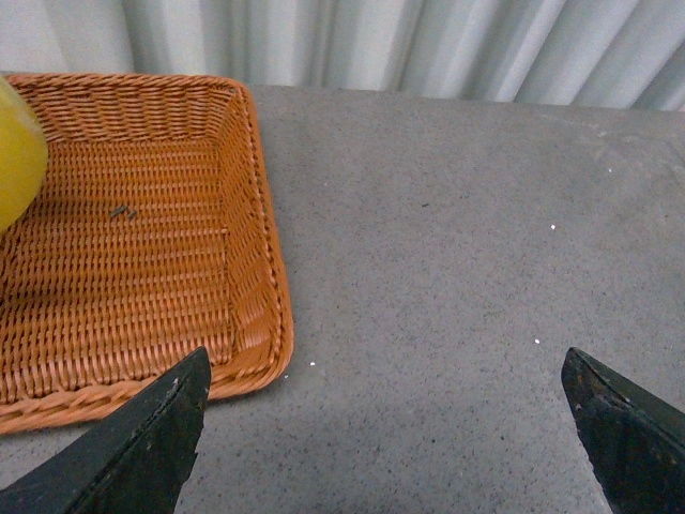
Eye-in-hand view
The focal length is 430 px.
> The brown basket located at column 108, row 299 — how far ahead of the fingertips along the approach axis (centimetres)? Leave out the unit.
19.9
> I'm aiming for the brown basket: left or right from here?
left
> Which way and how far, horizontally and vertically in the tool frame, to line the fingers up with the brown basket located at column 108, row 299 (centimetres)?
left 19.4, down 12.3
